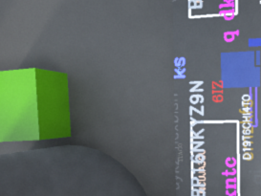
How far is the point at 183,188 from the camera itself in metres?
0.21

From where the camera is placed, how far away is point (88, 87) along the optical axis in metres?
0.23

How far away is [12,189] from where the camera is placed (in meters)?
0.14

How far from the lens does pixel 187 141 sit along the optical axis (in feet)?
0.68

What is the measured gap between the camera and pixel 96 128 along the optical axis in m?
0.23

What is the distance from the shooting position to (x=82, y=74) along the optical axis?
9.30 inches

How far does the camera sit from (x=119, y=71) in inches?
9.06
